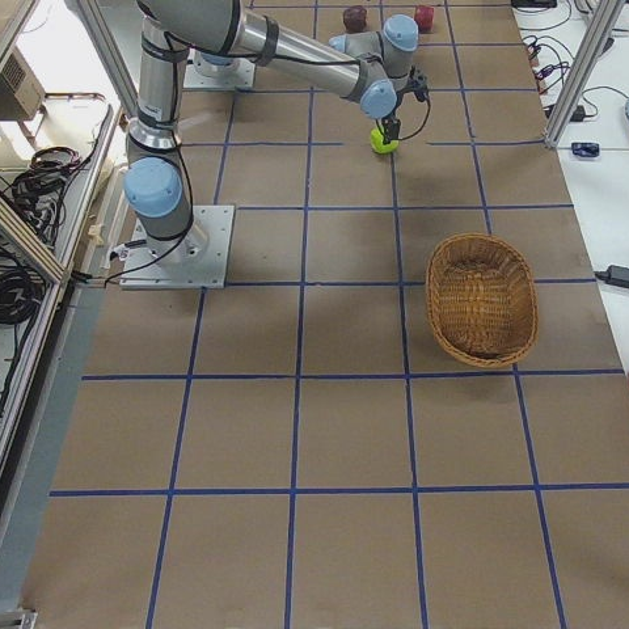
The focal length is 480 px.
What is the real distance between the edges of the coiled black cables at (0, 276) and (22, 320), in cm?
23.6
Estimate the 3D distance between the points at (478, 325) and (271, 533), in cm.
61.6
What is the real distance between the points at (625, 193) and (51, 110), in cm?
264.2
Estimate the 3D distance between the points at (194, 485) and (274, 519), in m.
0.17
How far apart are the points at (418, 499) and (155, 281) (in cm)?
78.5
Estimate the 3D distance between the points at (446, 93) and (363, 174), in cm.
43.5
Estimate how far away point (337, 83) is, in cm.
92.3
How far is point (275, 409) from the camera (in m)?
1.03
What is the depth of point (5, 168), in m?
2.29
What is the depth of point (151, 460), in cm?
97.6
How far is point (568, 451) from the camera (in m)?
0.98
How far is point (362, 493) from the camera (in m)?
0.95
